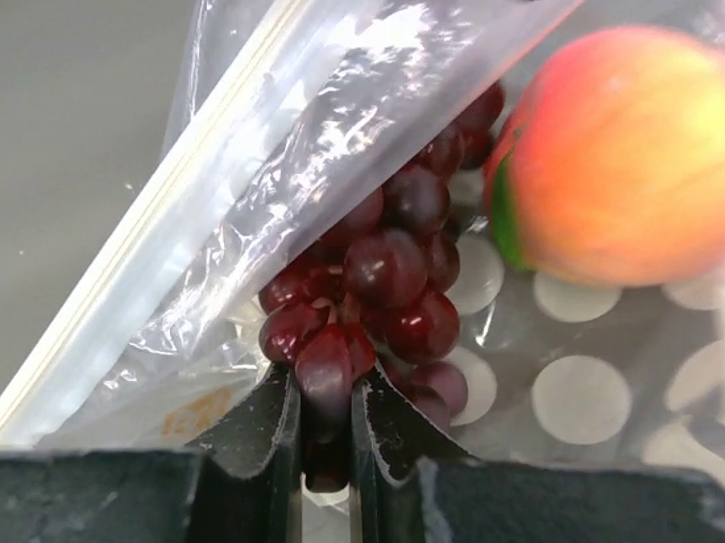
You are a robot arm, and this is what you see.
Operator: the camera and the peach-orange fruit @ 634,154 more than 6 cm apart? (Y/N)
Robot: Y
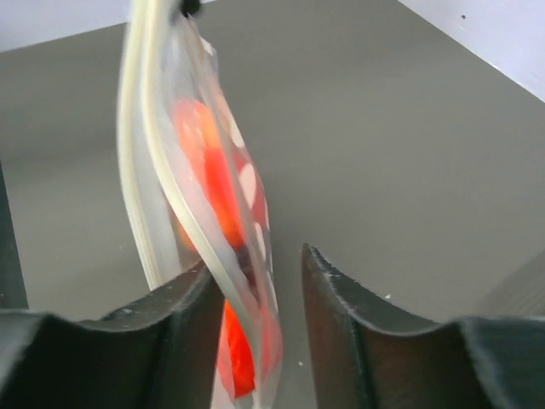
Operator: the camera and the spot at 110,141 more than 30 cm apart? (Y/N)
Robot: Y
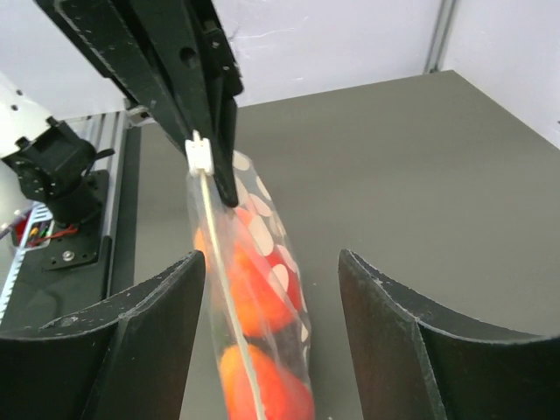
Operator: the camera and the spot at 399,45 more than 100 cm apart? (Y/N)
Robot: N
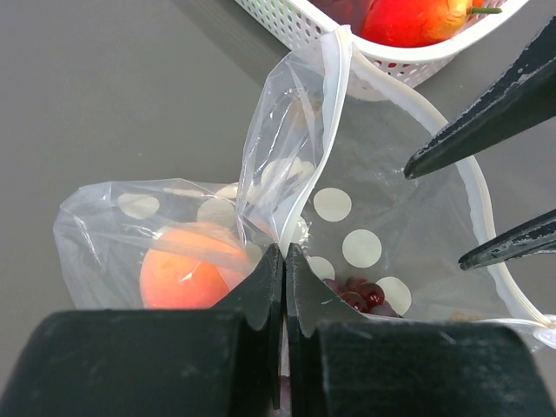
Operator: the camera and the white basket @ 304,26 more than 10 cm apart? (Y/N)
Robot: Y
